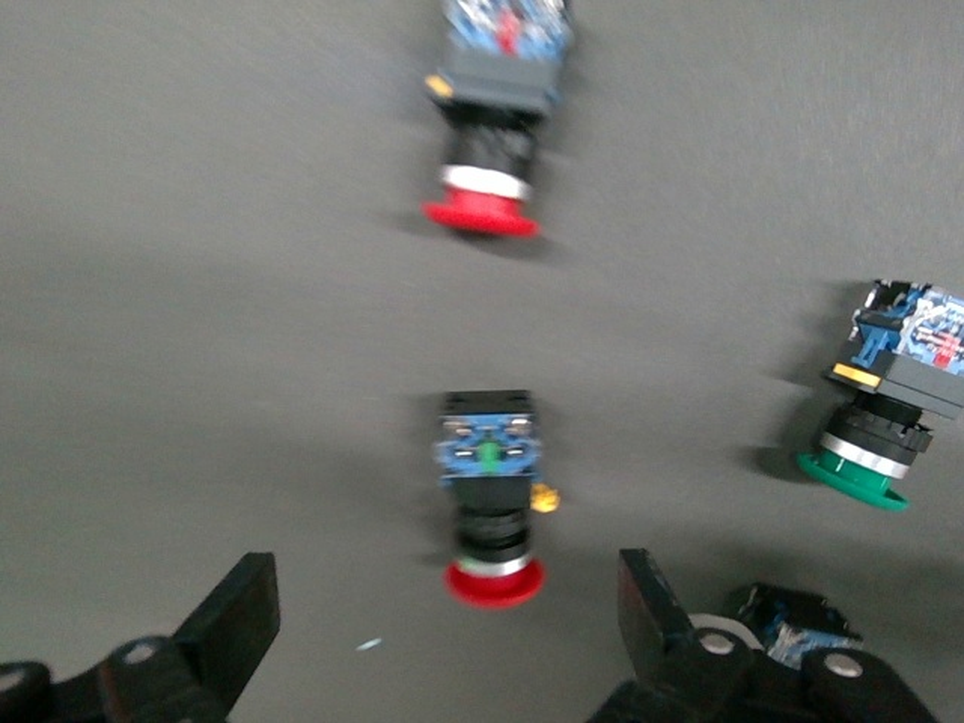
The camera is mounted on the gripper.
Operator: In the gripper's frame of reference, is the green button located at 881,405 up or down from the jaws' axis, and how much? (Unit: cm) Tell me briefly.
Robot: Target offset 4.5 cm up.
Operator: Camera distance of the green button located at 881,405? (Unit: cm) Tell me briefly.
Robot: The green button located at 881,405 sits about 20.6 cm away.
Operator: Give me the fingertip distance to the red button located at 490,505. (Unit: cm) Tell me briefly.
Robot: Around 4.7 cm to the red button located at 490,505.
